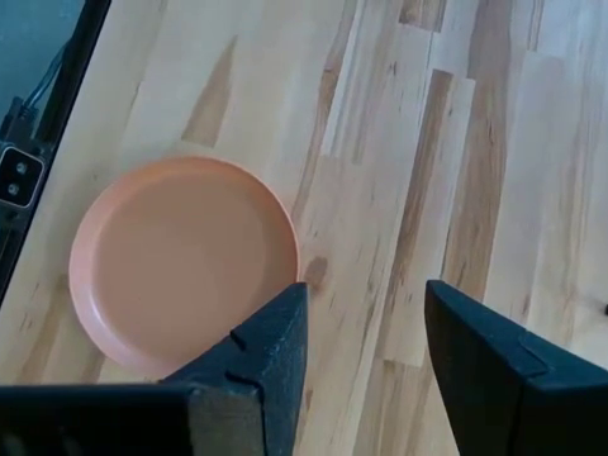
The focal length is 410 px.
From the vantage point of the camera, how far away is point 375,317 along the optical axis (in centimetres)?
36.0

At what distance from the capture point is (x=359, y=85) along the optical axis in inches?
15.48

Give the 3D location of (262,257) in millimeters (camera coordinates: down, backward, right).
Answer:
(26, -365, -35)

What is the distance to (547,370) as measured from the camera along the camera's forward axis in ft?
0.20

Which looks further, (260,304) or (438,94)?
(438,94)

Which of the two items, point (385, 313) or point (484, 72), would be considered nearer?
point (385, 313)

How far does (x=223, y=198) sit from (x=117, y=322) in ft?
0.45

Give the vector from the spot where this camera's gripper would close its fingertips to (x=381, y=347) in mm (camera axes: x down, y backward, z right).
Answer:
(86, -248, 51)

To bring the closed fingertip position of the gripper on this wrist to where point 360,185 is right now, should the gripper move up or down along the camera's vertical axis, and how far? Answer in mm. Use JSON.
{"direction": "up", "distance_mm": 58}

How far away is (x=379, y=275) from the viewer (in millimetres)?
366

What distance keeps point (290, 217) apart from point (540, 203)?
0.24 meters

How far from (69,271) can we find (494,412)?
35.6 cm

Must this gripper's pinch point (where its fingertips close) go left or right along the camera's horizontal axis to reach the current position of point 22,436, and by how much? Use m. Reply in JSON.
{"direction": "left", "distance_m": 0.043}

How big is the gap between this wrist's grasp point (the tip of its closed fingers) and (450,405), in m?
0.03

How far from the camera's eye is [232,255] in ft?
1.20

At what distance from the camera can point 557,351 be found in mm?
65

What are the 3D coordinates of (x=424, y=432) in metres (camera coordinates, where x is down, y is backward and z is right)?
(0.176, -0.345, 0.105)

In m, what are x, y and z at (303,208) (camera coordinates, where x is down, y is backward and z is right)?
(-0.018, -0.374, 0.000)

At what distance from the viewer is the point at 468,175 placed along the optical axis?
38.0 centimetres

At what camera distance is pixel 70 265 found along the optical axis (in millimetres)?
346

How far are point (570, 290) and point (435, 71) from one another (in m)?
0.25

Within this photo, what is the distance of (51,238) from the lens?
368 millimetres

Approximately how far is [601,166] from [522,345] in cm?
41.4

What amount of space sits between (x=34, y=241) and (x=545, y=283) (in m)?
0.46

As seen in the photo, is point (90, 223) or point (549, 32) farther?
point (549, 32)
